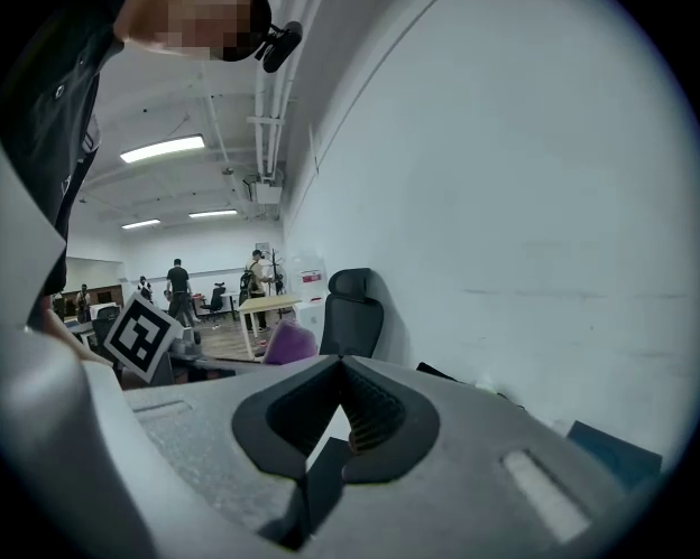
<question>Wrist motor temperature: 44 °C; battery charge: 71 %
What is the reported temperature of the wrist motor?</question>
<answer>It is 44 °C.</answer>
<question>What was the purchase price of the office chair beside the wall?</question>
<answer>The price of the chair cannot be determined from the photo.</answer>
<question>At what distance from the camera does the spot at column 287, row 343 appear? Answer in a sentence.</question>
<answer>That's 0.19 m.</answer>
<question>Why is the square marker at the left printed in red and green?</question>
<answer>The square marker is in fact printed in black and white, not red and green.</answer>
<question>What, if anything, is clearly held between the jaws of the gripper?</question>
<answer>No object is clearly seen to be held between the jaws of the gripper.</answer>
